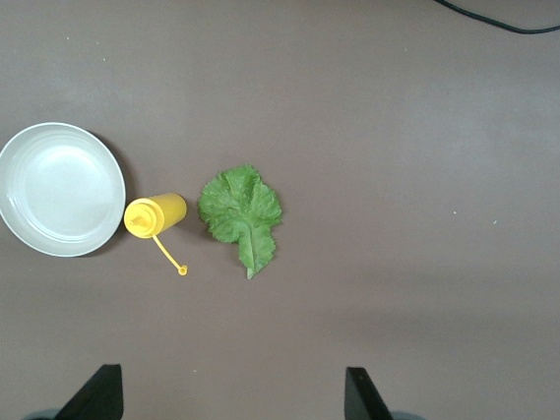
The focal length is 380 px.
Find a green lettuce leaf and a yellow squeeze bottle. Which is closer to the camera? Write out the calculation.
Green lettuce leaf: pixel (238, 207), depth ≈ 56.9 cm
Yellow squeeze bottle: pixel (152, 215), depth ≈ 43.5 cm
Comparison: 43.5 < 56.9
Closer to the camera: yellow squeeze bottle
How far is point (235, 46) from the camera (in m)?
0.54
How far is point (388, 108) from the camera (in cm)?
55.3
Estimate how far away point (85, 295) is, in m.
0.61
